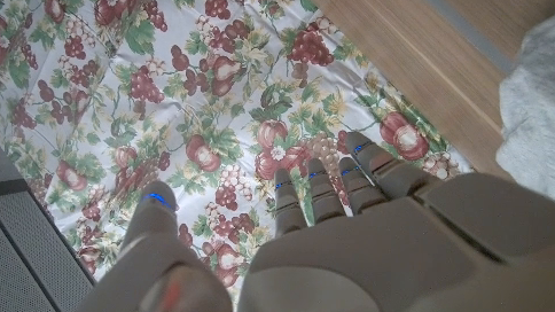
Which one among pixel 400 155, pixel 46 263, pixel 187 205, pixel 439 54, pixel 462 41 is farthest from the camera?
pixel 46 263

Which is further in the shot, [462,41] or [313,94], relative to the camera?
[313,94]

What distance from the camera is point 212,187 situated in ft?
1.975

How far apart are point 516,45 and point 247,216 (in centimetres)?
49.9

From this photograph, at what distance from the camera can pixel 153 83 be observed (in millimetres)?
626

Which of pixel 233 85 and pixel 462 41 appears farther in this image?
pixel 233 85

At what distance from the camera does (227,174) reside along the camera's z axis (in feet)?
1.930

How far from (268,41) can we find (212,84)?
158 millimetres

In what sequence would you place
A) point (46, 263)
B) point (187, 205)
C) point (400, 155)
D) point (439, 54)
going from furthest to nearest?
point (46, 263), point (187, 205), point (400, 155), point (439, 54)

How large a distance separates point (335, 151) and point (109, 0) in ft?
2.202

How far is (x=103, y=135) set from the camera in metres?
0.646

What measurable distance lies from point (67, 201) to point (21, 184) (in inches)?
41.49

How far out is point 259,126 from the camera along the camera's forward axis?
0.543m

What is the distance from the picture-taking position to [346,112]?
0.518m

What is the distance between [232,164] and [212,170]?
0.049m

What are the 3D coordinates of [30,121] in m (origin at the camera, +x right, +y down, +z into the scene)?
(-0.715, -0.093, 0.697)

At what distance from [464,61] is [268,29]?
0.396m

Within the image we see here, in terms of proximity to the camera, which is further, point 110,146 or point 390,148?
point 110,146

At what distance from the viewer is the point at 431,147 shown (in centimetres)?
49.5

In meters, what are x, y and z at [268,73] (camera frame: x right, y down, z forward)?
(-0.020, -0.161, 0.546)

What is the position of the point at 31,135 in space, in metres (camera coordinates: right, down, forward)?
(-0.722, -0.054, 0.706)

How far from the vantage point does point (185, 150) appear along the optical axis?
58.3cm

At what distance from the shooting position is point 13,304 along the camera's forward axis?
98.1 cm
